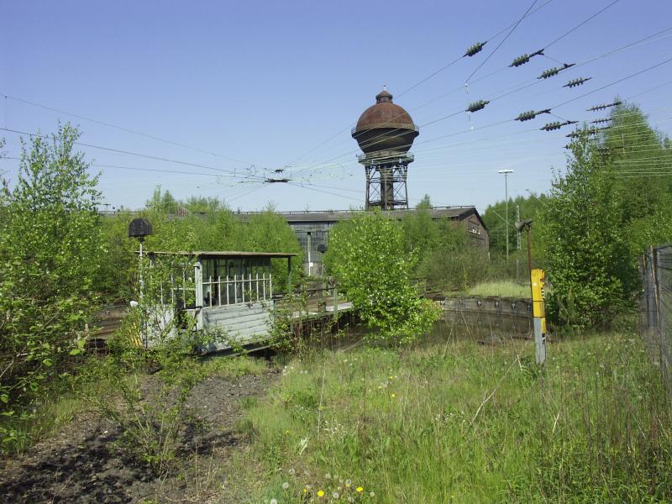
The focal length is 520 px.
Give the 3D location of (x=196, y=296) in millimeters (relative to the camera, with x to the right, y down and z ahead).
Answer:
(-3179, 1002, 11836)

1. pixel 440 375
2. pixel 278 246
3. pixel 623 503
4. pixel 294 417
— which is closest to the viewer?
pixel 623 503

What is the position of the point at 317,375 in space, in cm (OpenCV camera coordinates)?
(-31, 209, 884)

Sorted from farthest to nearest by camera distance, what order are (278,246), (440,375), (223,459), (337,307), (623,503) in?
(278,246) → (337,307) → (440,375) → (223,459) → (623,503)

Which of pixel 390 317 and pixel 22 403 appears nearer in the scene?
pixel 22 403

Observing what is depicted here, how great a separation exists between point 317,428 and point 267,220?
26614 mm

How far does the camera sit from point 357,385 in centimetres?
750

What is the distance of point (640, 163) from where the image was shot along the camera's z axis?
30547 mm

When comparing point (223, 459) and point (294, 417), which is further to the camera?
point (294, 417)

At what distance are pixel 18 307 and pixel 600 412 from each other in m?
4.23

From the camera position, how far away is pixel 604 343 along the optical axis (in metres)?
8.34

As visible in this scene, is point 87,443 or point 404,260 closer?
point 87,443

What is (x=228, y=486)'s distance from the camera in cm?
450

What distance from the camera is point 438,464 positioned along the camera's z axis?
4.09 metres

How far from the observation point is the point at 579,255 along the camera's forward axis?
15227 millimetres

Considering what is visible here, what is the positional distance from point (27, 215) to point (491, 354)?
34.9 ft

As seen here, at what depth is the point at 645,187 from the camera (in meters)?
30.9

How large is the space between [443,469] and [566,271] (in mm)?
13093

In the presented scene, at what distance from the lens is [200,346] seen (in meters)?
12.0

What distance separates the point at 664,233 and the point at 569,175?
330 cm

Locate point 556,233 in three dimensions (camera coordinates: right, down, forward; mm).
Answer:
(6789, -582, 16031)

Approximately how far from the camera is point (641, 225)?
2386cm

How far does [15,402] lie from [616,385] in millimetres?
6134
